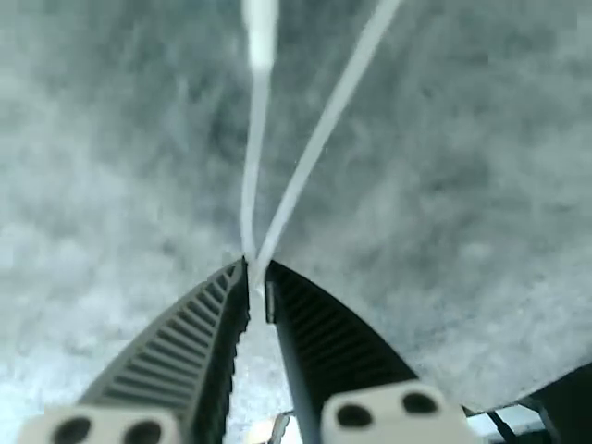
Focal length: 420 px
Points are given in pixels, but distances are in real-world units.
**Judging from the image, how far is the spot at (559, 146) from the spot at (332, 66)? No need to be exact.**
approximately 0.07 m

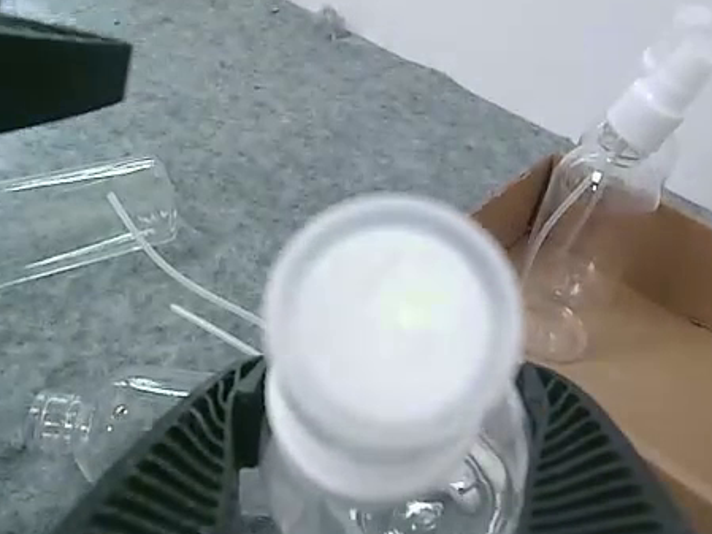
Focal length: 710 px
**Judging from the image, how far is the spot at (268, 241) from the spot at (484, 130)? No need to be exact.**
approximately 0.19 m

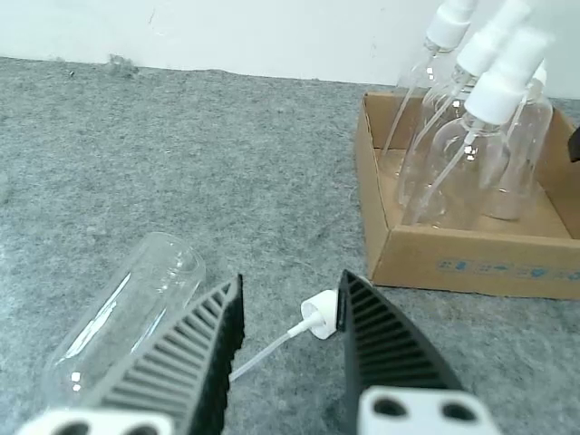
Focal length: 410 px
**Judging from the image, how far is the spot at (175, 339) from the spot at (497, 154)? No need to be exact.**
approximately 0.20 m

